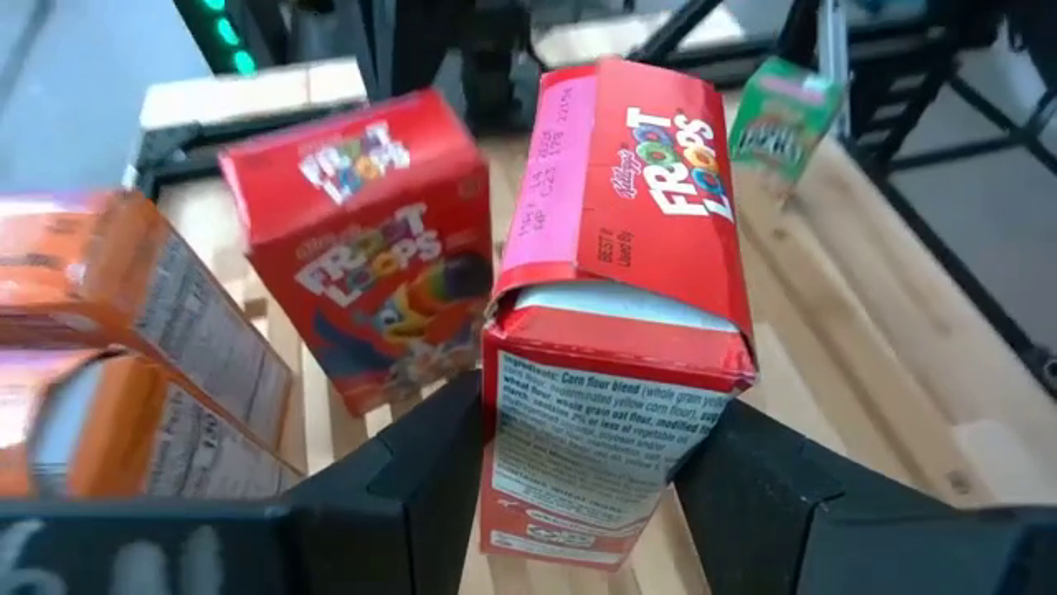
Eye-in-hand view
### Which one is more distant from the lens: the small red cardboard cereal box seen at column 618, row 328 or the orange box seen at column 182, row 453? Reply in plain English.
The orange box is more distant.

### Can you tell whether the green box seen at column 790, row 98 is broader than 17 cm?
no

